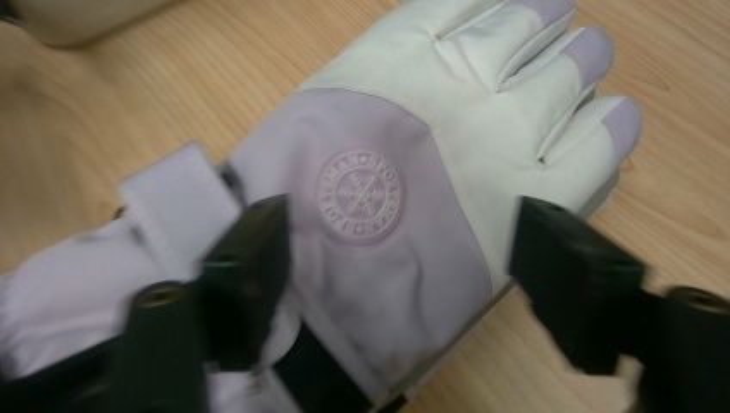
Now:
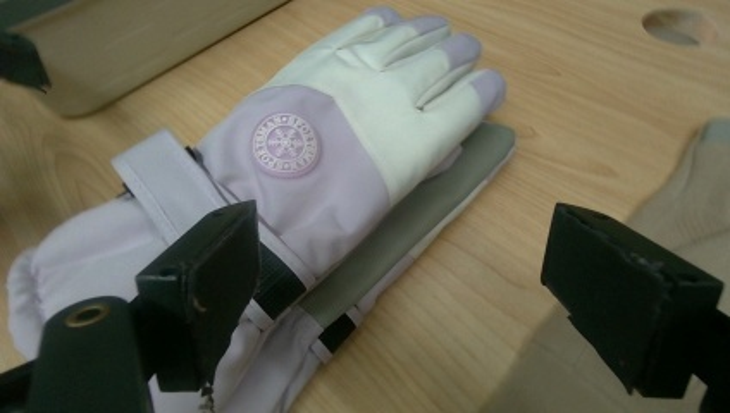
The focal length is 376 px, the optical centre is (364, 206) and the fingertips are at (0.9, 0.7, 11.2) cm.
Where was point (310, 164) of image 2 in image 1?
[390, 224]
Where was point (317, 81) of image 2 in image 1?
[409, 96]
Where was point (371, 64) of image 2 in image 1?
[483, 77]
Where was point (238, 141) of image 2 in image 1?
[297, 181]
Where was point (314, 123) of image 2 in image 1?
[400, 163]
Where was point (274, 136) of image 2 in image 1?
[347, 185]
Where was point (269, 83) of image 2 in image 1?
[335, 74]
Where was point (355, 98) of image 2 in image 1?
[458, 134]
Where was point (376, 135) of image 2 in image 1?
[482, 196]
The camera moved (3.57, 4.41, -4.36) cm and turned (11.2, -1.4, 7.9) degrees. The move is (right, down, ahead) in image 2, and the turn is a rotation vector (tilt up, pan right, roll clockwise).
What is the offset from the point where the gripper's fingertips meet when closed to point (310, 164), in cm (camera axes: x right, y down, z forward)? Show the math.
Same point in image 1: (390, 224)
Lens distortion: small
With the camera's turn undone = (390, 224) rotated by (-11.2, 1.4, -7.9) degrees = (408, 295)
Parallax in y = 295 - 164 = 131 px
Pixels from centre = 295 - 206 = 89 px
Depth = (focal length × move down - pixels from centre × move ahead) / parallax = (376 × 4.41 - 89 × (-4.36)) / 131 = (1658.16 - (-388.04)) / 131 = 2046.2 / 131 = 15.6 cm
Right of the camera = (x - centre x) × depth / focal length = (310 - 364) × 15.6 / 376 = -2.2 cm
Down from the camera = (y - centre y) × depth / focal length = (164 - 206) × 15.6 / 376 = -1.7 cm
Offset = (right, down, depth) - fingertips = (-2.2, -1.7, 15.6) - (0.9, 0.7, 11.2) = (-3.1, -2.4, 4.4) cm
Is that point where the fingertips would close? no
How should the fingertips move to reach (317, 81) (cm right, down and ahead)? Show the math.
Same point in image 1: (409, 96)
Lens distortion: small
With the camera's turn undone = (409, 96) rotated by (-11.2, 1.4, -7.9) degrees = (406, 166)
Parallax in x = 406 - 317 = 89 px
Pixels from centre = 406 - 364 = 42 px
Depth = (focal length × move right - pixels from centre × move ahead) / parallax = (376 × 3.57 - 42 × (-4.36)) / 89 = (1342.32 - (-183.12)) / 89 = 1525.44 / 89 = 17.1 cm
Right of the camera = (x - centre x) × depth / focal length = (317 - 364) × 17.1 / 376 = -2.1 cm
Down from the camera = (y - centre y) × depth / focal length = (81 - 206) × 17.1 / 376 = -5.7 cm
Offset = (right, down, depth) - fingertips = (-2.1, -5.7, 17.1) - (0.9, 0.7, 11.2) = (-3.0, -6.4, 5.9) cm
Is that point where the fingertips would close? no
